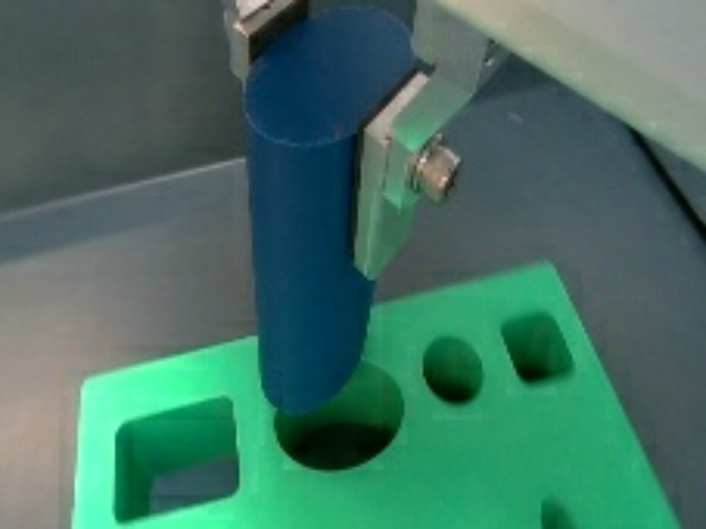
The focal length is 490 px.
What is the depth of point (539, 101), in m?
0.366
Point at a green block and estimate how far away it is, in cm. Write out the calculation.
Pixel: (502, 468)
Edge pixels: (79, 479), (654, 479)
Span in pixels = 654 − 79 = 575 px
Real span ≈ 23.3 cm
Distance = focal length × real span ÷ span in pixels = 490 × 23.3 ÷ 575 = 19.9 cm
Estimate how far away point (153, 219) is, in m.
0.336
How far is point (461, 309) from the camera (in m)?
0.229
